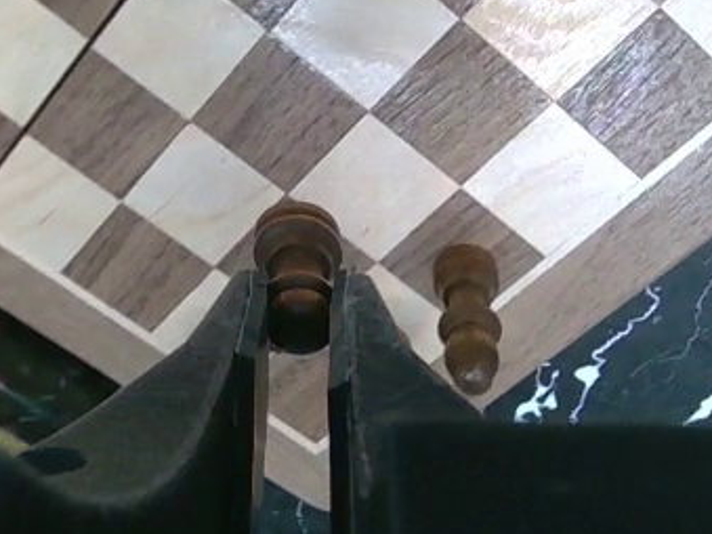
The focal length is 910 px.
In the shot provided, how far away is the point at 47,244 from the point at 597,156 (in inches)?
5.58

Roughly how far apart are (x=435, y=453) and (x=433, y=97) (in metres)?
0.179

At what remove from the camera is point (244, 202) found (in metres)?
0.227

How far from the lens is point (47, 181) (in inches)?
8.98

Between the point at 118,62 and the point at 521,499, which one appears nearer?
the point at 521,499

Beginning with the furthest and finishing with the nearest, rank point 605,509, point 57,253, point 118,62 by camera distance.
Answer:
point 57,253 > point 118,62 > point 605,509

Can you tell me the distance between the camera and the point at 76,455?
0.075 metres

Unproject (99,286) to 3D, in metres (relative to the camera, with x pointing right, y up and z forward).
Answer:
(-0.069, -0.005, 0.246)

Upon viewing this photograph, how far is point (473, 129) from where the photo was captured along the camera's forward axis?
21.1 cm

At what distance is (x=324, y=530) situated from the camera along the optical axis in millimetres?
333

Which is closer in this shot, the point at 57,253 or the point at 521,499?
the point at 521,499

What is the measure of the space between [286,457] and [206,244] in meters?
0.078

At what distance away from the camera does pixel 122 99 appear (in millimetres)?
213

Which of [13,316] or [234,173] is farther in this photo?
[13,316]

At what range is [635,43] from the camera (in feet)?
0.644

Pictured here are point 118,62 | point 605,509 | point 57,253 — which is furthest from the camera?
point 57,253

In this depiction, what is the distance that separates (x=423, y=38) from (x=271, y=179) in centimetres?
5.2

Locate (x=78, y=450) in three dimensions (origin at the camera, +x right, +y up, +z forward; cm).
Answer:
(-2.3, -1.5, 7.7)

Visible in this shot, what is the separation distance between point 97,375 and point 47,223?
5.4 centimetres

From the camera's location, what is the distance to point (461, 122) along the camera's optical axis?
210mm

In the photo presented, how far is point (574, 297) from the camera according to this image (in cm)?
23.7

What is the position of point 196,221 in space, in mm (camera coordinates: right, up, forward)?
(-41, 12, 231)

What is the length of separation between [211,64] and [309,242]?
0.239ft
